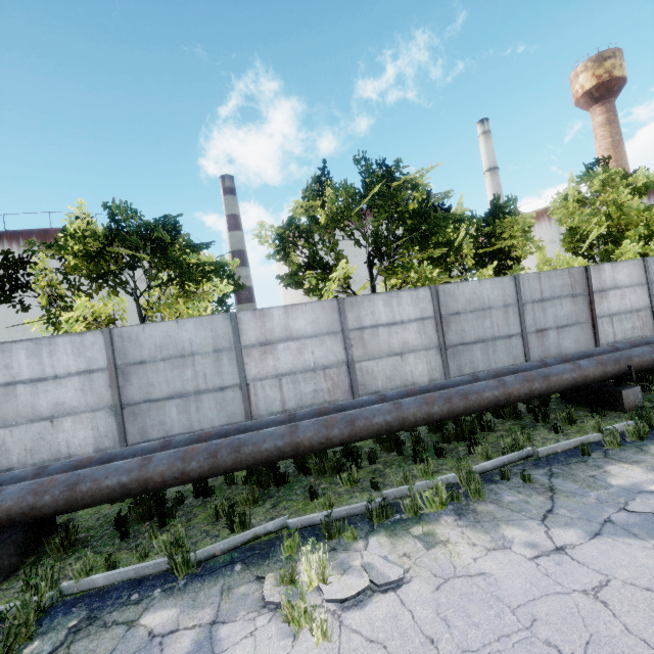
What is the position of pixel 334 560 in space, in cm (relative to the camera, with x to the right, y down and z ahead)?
(10, 291, 408)

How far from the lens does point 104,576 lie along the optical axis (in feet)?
14.0

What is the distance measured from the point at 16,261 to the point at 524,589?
13.9m

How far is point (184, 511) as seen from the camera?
5996 millimetres

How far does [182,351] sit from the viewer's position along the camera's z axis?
26.6 ft

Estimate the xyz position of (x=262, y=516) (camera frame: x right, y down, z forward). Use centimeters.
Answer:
(-107, 312, 539)

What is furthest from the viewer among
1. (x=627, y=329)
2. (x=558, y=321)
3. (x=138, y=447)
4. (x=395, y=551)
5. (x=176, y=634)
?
(x=627, y=329)

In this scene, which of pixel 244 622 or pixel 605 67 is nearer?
pixel 244 622

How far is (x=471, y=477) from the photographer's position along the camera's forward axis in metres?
5.17

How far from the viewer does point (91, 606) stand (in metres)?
3.95

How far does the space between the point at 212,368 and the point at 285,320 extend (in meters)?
2.23

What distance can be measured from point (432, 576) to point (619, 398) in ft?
22.3

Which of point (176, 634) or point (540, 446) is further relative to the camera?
point (540, 446)

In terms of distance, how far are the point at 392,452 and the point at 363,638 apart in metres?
4.36

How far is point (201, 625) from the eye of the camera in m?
3.41

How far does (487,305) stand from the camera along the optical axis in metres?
10.1

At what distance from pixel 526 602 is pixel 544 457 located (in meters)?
3.47

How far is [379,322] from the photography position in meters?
9.37

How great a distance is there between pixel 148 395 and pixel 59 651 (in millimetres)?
5049

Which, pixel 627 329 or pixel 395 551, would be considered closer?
pixel 395 551

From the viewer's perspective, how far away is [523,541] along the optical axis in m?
3.90

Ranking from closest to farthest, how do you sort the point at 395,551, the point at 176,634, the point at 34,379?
the point at 176,634 < the point at 395,551 < the point at 34,379

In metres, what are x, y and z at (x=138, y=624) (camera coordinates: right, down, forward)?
(-2.05, 3.24, 3.56)
